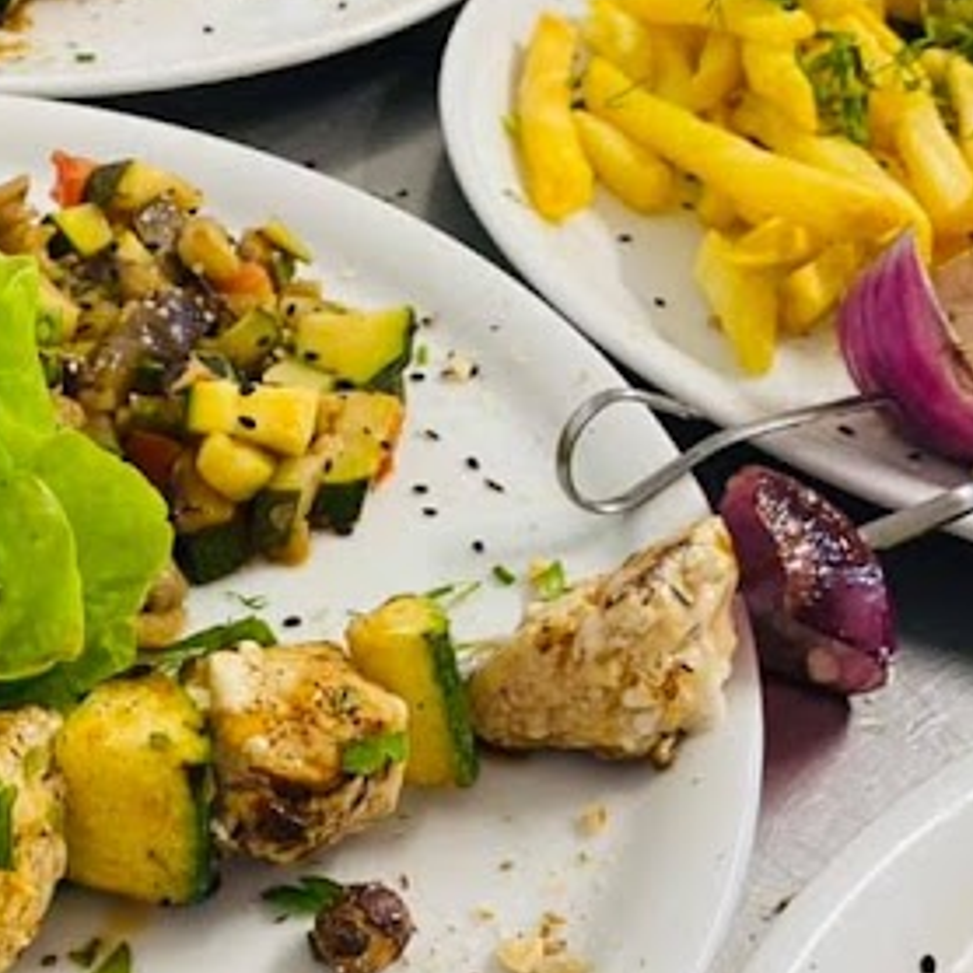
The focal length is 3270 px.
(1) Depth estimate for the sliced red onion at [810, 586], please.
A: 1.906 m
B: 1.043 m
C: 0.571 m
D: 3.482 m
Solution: C
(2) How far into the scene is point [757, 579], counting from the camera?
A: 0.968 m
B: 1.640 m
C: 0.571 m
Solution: C
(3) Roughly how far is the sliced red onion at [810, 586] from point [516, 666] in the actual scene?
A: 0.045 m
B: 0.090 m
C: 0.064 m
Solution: C
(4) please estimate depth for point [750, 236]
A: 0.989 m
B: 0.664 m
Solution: B
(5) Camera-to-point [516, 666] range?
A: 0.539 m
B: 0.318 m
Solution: A
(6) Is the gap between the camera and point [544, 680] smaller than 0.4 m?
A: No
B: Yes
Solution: A
